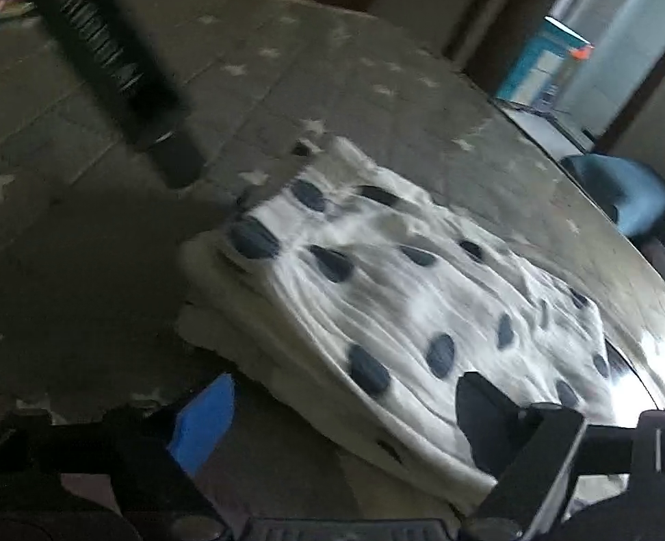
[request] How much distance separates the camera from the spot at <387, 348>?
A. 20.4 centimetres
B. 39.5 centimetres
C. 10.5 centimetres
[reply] A
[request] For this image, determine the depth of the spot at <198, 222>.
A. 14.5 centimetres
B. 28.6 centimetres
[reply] B
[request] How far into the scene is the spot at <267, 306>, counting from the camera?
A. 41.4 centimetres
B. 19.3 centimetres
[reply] B
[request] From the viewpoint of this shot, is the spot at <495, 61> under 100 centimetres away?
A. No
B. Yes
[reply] A
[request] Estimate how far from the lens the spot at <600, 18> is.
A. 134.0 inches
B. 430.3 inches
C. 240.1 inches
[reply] A
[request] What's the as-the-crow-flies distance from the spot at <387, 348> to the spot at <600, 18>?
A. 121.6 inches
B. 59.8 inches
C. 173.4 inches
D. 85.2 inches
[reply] C
